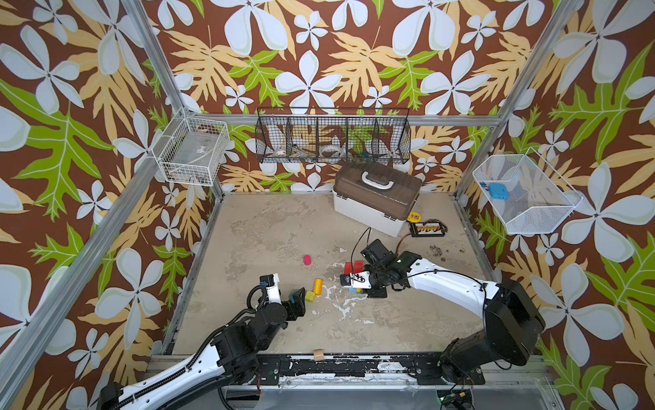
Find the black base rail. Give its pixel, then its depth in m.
(327, 368), 0.764 m
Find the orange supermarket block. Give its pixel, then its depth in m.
(319, 283), 0.926 m
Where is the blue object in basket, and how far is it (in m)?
(498, 191), 0.872 m
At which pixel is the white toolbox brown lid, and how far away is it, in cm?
(376, 194), 95.9 cm
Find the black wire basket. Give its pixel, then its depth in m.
(289, 135), 0.990 m
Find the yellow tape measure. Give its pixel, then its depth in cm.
(413, 217), 111.2 cm
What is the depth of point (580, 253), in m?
0.661
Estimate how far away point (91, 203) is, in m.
0.575
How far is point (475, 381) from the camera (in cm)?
73.8
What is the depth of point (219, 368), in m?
0.531
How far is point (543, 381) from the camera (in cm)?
74.3
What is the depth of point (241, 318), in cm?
62.5
